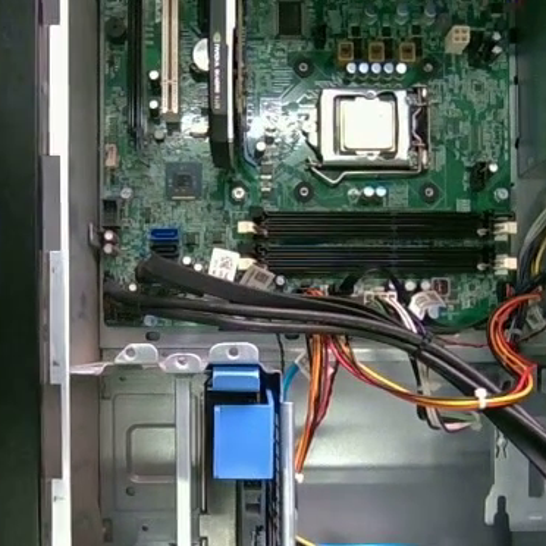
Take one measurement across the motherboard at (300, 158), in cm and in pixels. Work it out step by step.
Physical size ≈ 24.1 cm
Edge pixels: (103, 158), (510, 158)
Size in the image = 510 − 103 = 407 px
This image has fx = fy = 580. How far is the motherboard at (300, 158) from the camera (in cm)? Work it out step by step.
Distance = focal length × physical size ÷ size in the image = 580 × 24.1 ÷ 407 = 34.3 cm
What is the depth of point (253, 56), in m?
0.343
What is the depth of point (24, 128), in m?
0.186
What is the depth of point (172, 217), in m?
0.341
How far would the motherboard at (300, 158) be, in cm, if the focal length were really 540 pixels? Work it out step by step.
Distance = focal length × physical size ÷ size in the image = 540 × 24.1 ÷ 407 = 32.0 cm
